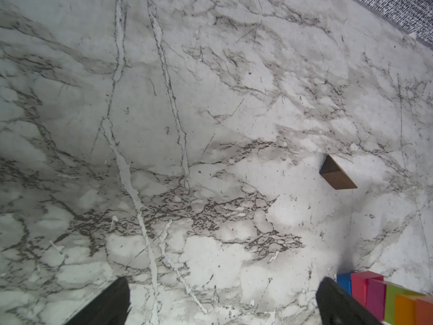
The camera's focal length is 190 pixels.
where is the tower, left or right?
right

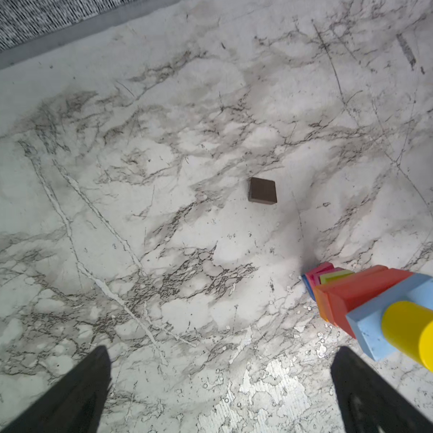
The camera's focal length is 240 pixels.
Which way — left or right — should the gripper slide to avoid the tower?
left

